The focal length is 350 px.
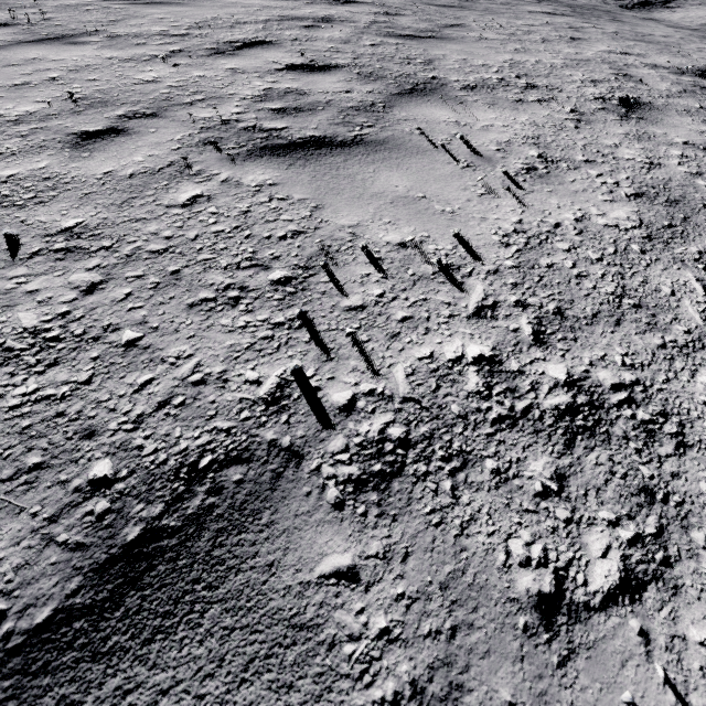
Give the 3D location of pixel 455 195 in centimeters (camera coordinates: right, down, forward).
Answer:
(60, -93, 209)

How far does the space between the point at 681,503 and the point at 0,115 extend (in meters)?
4.32

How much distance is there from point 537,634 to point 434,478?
1.34 feet

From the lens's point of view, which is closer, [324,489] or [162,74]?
[324,489]

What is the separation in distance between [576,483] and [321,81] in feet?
12.9

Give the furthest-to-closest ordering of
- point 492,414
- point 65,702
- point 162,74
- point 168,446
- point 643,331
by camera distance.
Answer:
point 162,74 > point 643,331 > point 492,414 > point 168,446 > point 65,702

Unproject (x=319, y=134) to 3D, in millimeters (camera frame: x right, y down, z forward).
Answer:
(-246, -1600, 2580)

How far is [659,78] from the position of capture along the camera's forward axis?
4.52 m

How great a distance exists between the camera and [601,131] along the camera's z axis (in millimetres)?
2965

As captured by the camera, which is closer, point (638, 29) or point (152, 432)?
point (152, 432)

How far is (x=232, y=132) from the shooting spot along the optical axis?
2.50 metres

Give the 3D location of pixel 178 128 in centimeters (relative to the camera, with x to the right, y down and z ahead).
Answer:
(-124, -159, 250)

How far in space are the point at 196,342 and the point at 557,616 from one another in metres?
1.34

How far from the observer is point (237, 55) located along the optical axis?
12.3 feet

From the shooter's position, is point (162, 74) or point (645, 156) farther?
point (162, 74)

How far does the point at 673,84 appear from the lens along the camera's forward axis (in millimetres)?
4367

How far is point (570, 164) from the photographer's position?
248cm

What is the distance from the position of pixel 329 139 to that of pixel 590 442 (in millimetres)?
2471

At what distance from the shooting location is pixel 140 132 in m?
2.41

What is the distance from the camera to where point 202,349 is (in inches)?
50.8

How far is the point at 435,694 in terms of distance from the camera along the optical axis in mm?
753

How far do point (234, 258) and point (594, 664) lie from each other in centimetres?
178

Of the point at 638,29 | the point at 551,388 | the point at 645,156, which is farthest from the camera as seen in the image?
the point at 638,29
